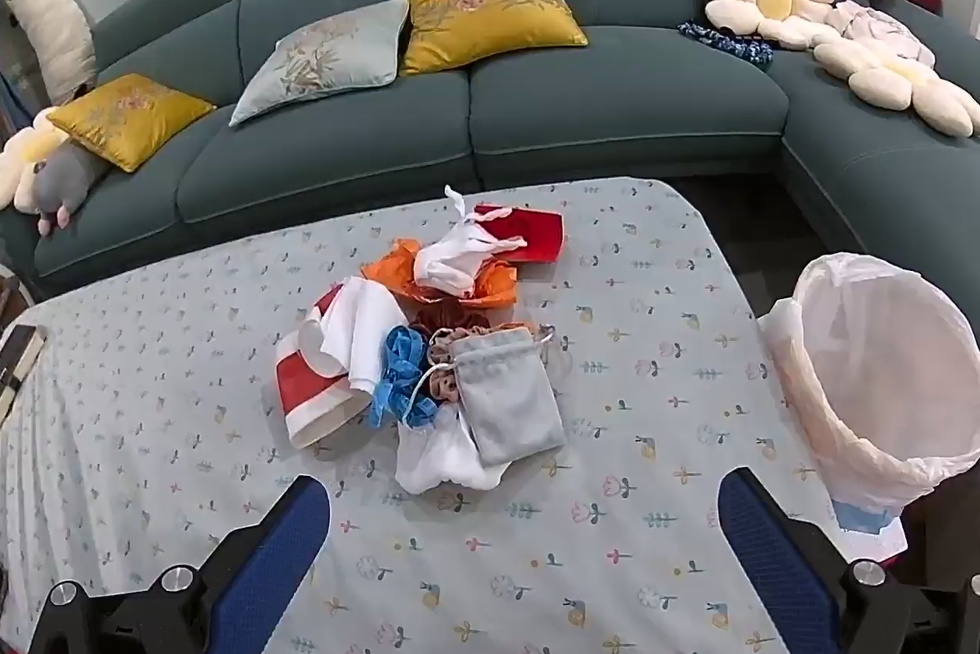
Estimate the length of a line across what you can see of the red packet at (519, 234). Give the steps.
Actual span ≈ 7.4 cm
Edges: (490, 233), (563, 236)
Apparent span = sqrt((563 - 490)^2 + (236 - 233)^2) = 73 px
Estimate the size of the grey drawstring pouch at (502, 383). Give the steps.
Actual span ≈ 9.3 cm
Edges: (488, 333), (524, 456)
Apparent span = sqrt((524 - 488)^2 + (456 - 333)^2) = 128 px
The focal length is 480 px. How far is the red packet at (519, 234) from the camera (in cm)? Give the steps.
Depth = focal length * actual span / apparent span = 480 * 7.4 / 73 = 48.7 cm
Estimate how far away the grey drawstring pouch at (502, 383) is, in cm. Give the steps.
Depth = focal length * actual span / apparent span = 480 * 9.3 / 128 = 34.9 cm
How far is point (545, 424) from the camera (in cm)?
34.0
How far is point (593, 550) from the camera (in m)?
0.300
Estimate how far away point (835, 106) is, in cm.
76.3
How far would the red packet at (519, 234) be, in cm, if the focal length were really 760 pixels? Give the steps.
Depth = focal length * actual span / apparent span = 760 * 7.4 / 73 = 77.0 cm
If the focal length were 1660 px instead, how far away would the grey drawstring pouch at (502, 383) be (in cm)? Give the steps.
Depth = focal length * actual span / apparent span = 1660 * 9.3 / 128 = 120.6 cm
